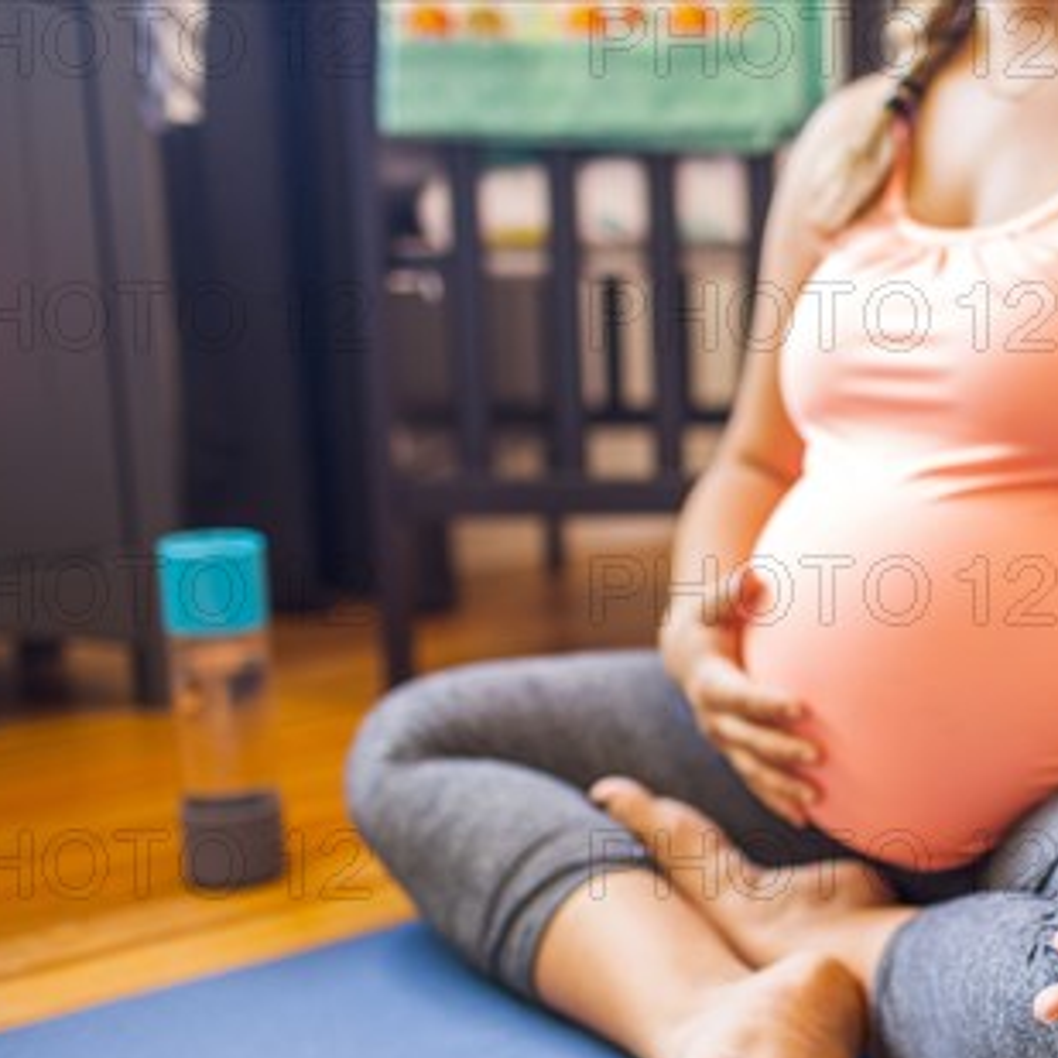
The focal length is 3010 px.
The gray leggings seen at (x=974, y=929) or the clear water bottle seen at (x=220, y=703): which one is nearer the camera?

the gray leggings

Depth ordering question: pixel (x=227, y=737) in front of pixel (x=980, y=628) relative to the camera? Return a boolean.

false

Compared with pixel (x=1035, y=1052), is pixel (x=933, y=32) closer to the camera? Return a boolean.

false

